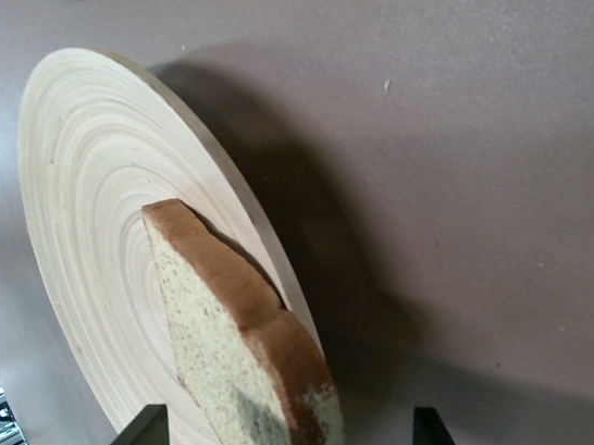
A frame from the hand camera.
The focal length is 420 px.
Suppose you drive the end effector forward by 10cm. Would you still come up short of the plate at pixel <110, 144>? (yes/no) no
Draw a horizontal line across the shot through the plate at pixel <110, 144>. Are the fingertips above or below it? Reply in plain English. In the shot, the fingertips are below the plate at pixel <110, 144>.
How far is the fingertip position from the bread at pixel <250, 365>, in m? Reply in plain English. The distance from the fingertips to the bread at pixel <250, 365> is 0.039m.
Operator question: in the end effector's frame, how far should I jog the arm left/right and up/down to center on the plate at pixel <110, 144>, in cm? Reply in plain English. The in-plane displacement from the gripper axis to the plate at pixel <110, 144> amounts to 10.2cm left and 11.6cm up.
